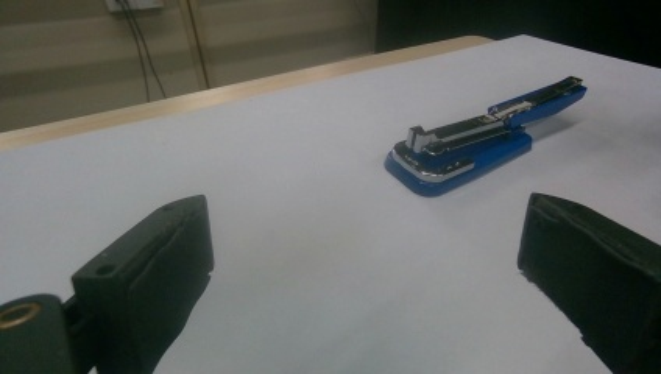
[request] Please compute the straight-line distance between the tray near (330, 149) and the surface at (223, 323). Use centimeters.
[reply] Tray not found
